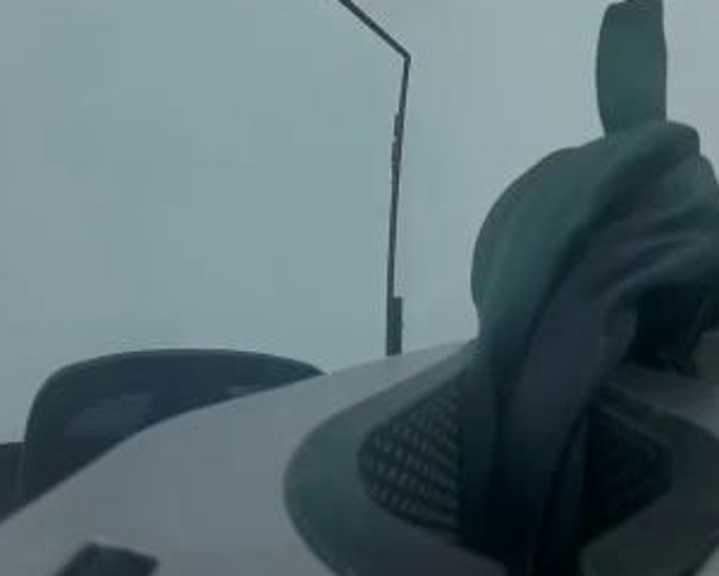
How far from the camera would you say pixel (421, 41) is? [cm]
91.5 cm

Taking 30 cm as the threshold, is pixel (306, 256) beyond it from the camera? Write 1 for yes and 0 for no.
1

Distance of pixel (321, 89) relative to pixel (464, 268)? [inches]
20.3 in

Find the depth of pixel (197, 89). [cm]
44.4 cm

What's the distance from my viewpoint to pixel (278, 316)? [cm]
60.9 cm

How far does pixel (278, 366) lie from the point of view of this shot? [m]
0.414 m

